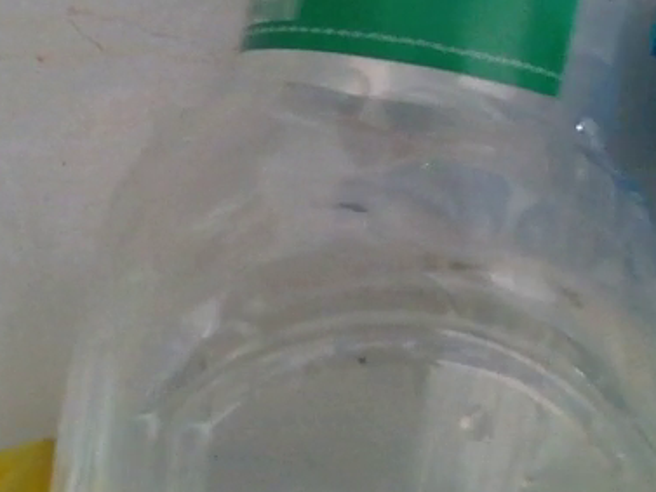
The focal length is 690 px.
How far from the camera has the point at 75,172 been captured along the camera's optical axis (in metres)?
0.10

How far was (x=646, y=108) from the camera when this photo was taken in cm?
10.8

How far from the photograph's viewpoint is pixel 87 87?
3.89 inches

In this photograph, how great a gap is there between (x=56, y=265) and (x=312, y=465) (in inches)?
2.15

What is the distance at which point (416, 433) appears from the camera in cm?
7.0

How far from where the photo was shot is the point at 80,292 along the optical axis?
0.10m

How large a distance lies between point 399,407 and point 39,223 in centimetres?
6.2

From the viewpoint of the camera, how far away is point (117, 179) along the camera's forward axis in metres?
0.10

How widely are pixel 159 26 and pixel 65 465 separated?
0.06 meters

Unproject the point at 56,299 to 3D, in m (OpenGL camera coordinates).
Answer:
(-0.041, -0.008, -0.102)

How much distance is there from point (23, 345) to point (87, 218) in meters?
0.02

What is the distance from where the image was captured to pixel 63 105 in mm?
99

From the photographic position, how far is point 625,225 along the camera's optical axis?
0.347ft

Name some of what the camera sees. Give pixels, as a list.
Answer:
- clear green-banded bottle [395, 237]

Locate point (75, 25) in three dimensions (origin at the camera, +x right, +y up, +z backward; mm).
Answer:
(-37, 32, -97)
